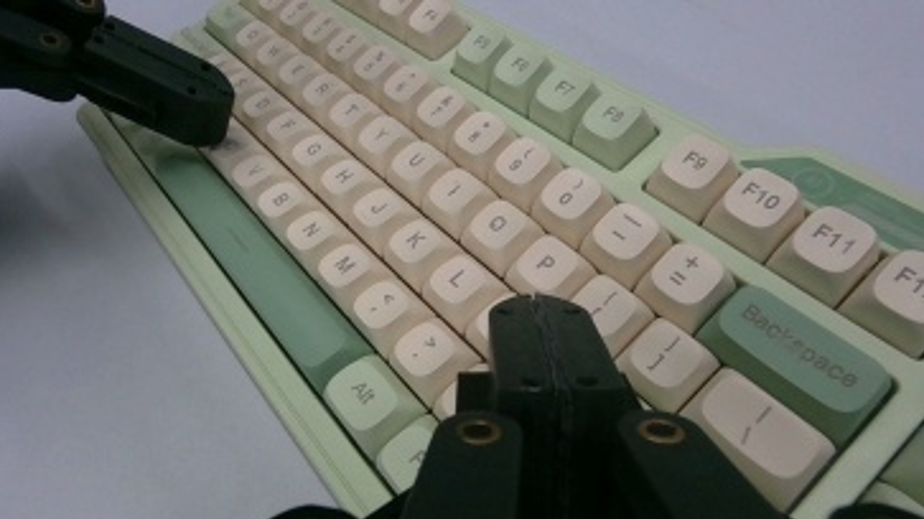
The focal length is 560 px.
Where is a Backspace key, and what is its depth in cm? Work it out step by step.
Location: (798, 365)
Edge pixels: (772, 391), (820, 325)
Span in the image = sqrt((820 - 772)^2 + (391 - 325)^2) = 82 px
Actual span ≈ 1.8 cm
Distance from the camera = focal length * actual span / span in the image = 560 * 1.8 / 82 = 12.3 cm
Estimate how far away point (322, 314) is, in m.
0.151
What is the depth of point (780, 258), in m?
0.131
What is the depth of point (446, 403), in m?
0.130
